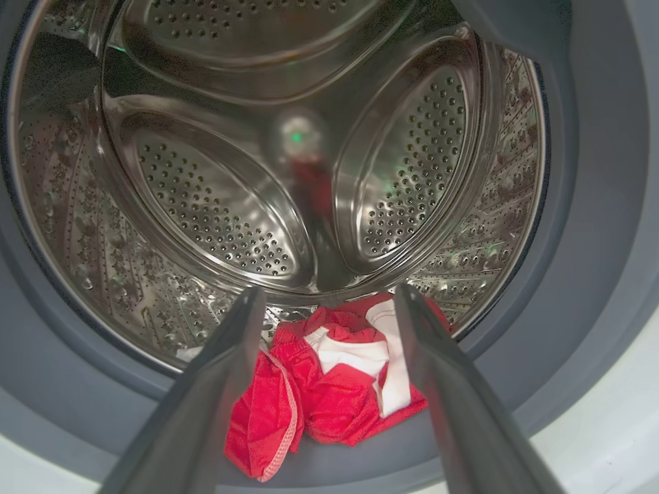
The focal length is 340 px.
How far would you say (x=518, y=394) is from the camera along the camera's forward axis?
17.7 cm

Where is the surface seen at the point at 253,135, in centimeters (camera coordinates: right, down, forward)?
(-9.6, -14.1, 41.6)

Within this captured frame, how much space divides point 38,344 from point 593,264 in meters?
0.270

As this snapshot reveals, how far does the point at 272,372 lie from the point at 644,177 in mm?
223

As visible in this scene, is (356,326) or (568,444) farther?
(356,326)

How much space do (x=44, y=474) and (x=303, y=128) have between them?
1.264 feet

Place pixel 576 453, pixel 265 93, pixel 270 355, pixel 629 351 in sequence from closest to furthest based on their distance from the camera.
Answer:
pixel 629 351 → pixel 576 453 → pixel 270 355 → pixel 265 93

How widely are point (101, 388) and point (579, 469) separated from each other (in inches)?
11.18

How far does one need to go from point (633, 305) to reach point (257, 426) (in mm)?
202

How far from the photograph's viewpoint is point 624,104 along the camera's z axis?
0.348 feet

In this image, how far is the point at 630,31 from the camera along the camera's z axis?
3.58 inches

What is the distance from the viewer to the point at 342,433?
21.5 cm

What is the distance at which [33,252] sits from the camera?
0.170 metres

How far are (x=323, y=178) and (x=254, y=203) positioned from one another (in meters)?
0.100

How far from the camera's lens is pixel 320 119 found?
0.411 m

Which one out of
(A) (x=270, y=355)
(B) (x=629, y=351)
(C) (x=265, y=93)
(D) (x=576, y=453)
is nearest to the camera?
(B) (x=629, y=351)

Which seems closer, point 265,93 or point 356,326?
point 356,326

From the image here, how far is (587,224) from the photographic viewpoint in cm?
14.6

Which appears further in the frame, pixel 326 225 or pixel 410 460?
pixel 326 225

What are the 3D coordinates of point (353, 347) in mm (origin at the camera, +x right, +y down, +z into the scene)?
(18, 73, 242)

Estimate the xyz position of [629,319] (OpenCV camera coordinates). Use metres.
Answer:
(0.122, 0.030, 0.131)

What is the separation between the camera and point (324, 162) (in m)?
0.440

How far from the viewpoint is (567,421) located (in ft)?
0.554
